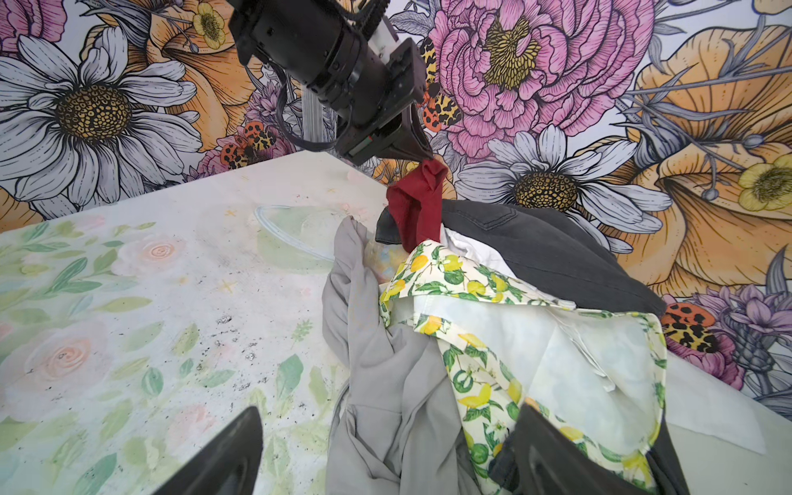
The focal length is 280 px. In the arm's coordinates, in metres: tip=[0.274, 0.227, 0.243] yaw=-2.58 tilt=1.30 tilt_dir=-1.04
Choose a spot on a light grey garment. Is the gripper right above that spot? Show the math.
Light grey garment: at (397, 437)
Spot straight below the gripper: below the picture
Offset right in the picture ≈ 0.038 m
Offset up in the picture ≈ 0.057 m
Picture right, in the arm's axes = (cos(yaw), sin(yaw)) = (cos(-2.58), sin(-2.58)) = (-0.846, -0.533)
Picture up, in the arm's axes = (-sin(yaw), cos(yaw)) = (0.533, -0.846)
Move = offset right * picture right + offset up * picture up = 0.038 * (-0.846, -0.533) + 0.057 * (0.533, -0.846) = (-0.002, -0.068) m
New position = tip + move = (0.274, 0.227) + (-0.002, -0.068) = (0.272, 0.159) m
Length of the move = sqrt((-0.002)^2 + (-0.068)^2) = 0.068 m
Lined up (within 0.02 m)? 0.068 >= 0.02, so no
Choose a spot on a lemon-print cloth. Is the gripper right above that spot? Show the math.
Lemon-print cloth: at (581, 361)
Spot straight below the gripper: below the picture
Offset right in the picture ≈ 0.220 m
Offset up in the picture ≈ 0.106 m
Picture right, in the arm's axes = (cos(yaw), sin(yaw)) = (cos(-2.58), sin(-2.58)) = (-0.846, -0.533)
Picture up, in the arm's axes = (-sin(yaw), cos(yaw)) = (0.533, -0.846)
Move = offset right * picture right + offset up * picture up = 0.220 * (-0.846, -0.533) + 0.106 * (0.533, -0.846) = (-0.130, -0.207) m
New position = tip + move = (0.274, 0.227) + (-0.130, -0.207) = (0.144, 0.020) m
Length of the move = sqrt((-0.130)^2 + (-0.207)^2) = 0.244 m
Lined up (within 0.02 m)? 0.244 >= 0.02, so no
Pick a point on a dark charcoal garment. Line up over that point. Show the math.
Dark charcoal garment: at (548, 251)
Spot straight below the gripper: below the picture
Offset right in the picture ≈ 0.238 m
Offset up in the picture ≈ 0.246 m
Picture right, in the arm's axes = (cos(yaw), sin(yaw)) = (cos(-2.58), sin(-2.58)) = (-0.846, -0.533)
Picture up, in the arm's axes = (-sin(yaw), cos(yaw)) = (0.533, -0.846)
Move = offset right * picture right + offset up * picture up = 0.238 * (-0.846, -0.533) + 0.246 * (0.533, -0.846) = (-0.070, -0.335) m
New position = tip + move = (0.274, 0.227) + (-0.070, -0.335) = (0.204, -0.108) m
Length of the move = sqrt((-0.070)^2 + (-0.335)^2) = 0.342 m
Lined up to begin with (within 0.02 m)? 0.342 >= 0.02, so no
